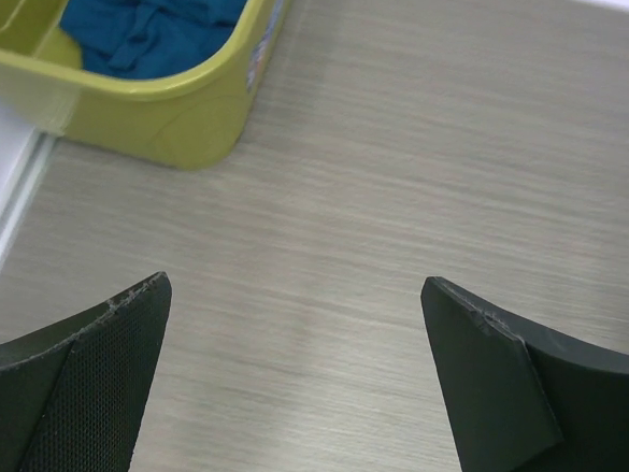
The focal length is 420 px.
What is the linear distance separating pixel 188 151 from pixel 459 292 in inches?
12.33

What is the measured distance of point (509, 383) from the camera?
0.091m

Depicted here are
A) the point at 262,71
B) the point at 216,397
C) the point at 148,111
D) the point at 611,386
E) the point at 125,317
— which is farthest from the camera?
the point at 262,71

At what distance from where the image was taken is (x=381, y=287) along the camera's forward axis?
1.365 feet

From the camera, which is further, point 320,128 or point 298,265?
point 320,128

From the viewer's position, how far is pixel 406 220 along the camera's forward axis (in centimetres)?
43.9

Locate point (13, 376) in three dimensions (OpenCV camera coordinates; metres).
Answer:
(-0.049, 0.023, 0.068)

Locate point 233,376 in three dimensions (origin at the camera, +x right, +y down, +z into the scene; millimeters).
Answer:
(-73, 128, 381)

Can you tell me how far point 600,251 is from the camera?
44.4cm

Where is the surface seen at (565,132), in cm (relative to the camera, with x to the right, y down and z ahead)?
(28.9, -11.9, 48.5)

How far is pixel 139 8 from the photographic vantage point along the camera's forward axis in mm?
422

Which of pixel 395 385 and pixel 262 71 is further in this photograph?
pixel 262 71

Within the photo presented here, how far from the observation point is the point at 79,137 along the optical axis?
40.5 centimetres

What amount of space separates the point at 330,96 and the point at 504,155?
0.675 feet

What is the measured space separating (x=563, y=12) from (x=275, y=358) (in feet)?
1.836

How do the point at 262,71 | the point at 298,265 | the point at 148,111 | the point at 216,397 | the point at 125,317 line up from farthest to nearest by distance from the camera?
the point at 262,71 > the point at 298,265 > the point at 216,397 > the point at 148,111 > the point at 125,317

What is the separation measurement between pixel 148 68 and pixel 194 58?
47 millimetres

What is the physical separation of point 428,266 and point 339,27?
307mm

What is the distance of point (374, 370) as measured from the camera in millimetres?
392

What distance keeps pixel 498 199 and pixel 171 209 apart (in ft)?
1.127

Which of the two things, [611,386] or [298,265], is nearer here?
[611,386]

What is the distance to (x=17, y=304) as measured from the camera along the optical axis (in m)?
0.386

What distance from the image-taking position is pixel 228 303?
401 millimetres
